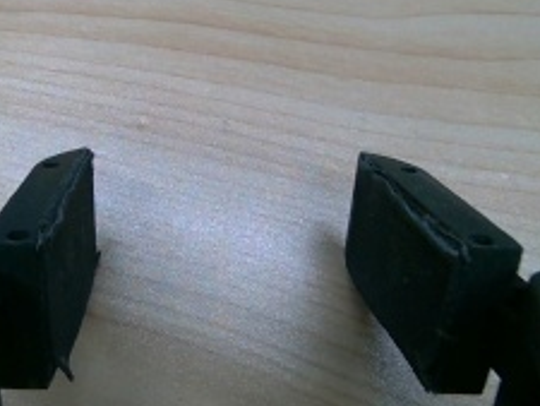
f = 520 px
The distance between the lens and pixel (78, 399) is 92 millimeters.
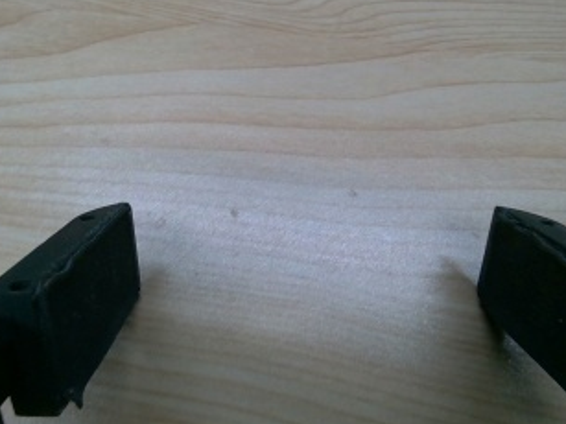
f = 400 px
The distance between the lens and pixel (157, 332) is 95 millimeters.
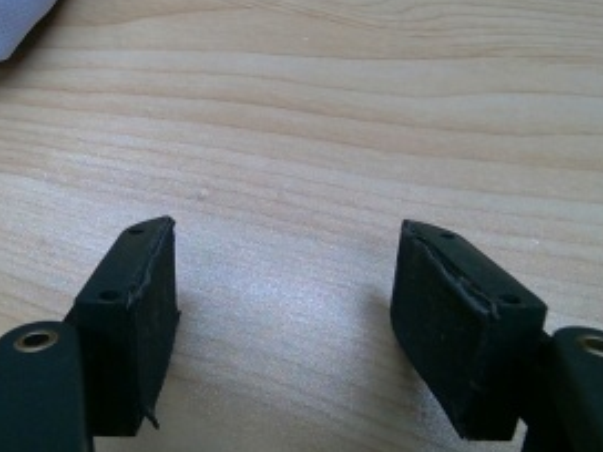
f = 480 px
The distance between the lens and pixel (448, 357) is 75 millimeters.
